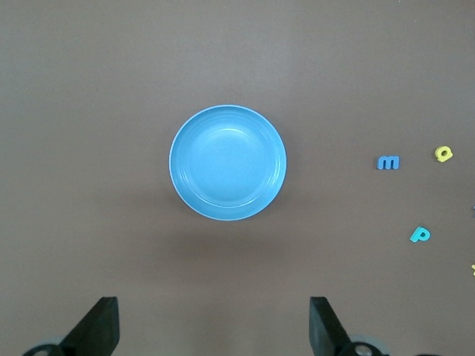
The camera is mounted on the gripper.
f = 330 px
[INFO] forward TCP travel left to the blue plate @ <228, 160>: 0.404 meters
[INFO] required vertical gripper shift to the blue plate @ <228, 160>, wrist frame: 0.063 meters up
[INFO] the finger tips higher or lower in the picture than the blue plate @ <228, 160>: lower
